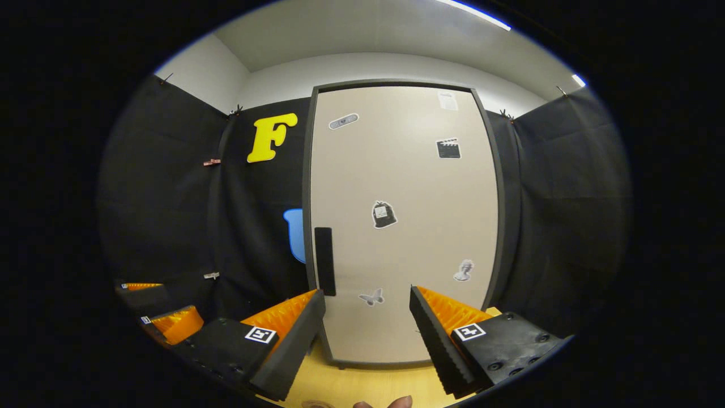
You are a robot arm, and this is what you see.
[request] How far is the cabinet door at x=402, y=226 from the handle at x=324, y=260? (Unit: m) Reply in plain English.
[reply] I get 0.13 metres.
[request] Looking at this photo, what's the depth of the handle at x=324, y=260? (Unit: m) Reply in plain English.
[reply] The camera is 0.27 metres from the handle at x=324, y=260.
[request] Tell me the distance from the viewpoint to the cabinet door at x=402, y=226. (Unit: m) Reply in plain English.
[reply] Around 0.26 metres.
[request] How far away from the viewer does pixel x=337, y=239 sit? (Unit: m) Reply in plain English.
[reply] Roughly 0.27 metres.
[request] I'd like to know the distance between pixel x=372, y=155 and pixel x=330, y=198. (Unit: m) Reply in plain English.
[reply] Estimated: 0.10 metres.
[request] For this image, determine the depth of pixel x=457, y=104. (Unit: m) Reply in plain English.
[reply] Around 0.25 metres.
